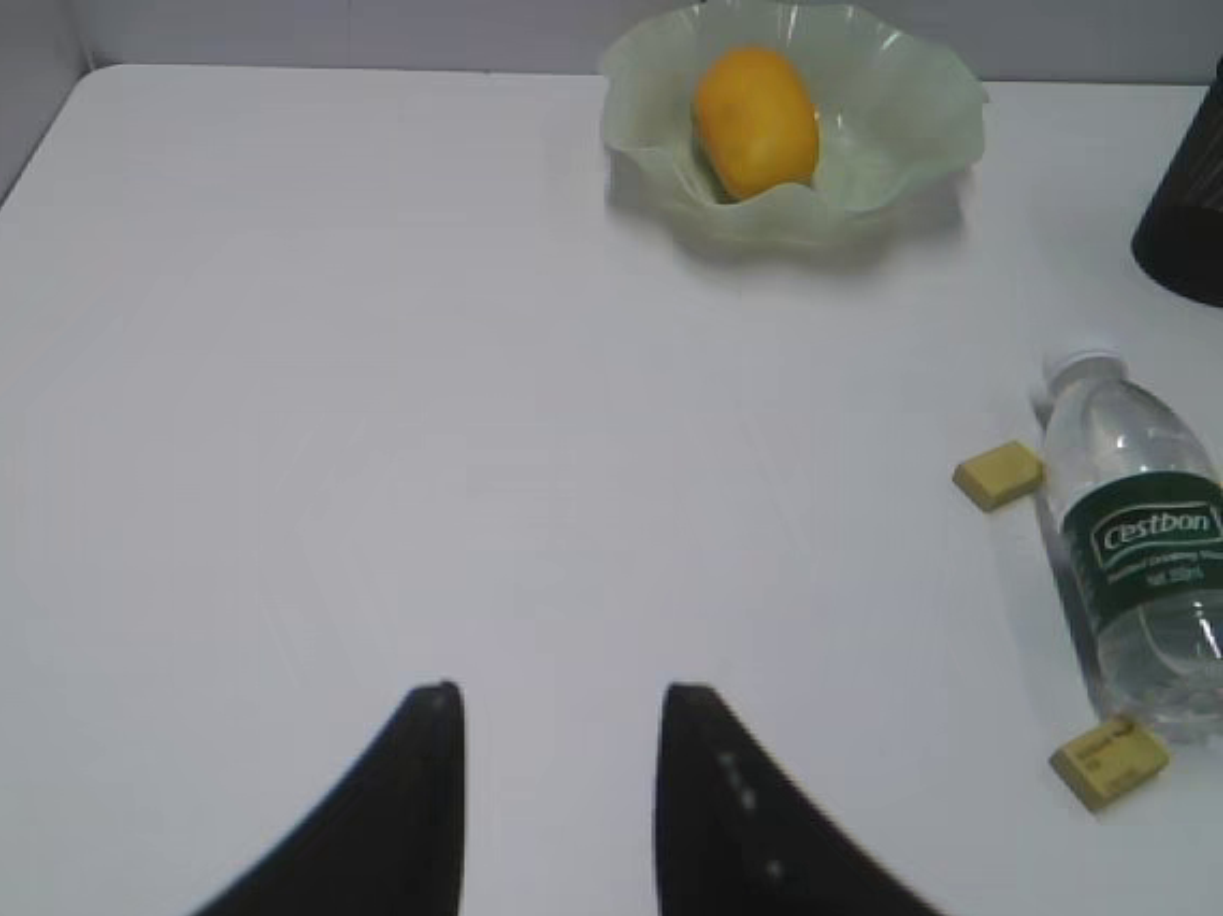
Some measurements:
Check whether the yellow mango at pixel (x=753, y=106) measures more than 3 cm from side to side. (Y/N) Y
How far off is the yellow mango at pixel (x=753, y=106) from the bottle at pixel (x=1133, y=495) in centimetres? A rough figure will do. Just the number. 29
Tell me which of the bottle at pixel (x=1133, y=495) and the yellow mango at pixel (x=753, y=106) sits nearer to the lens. bottle
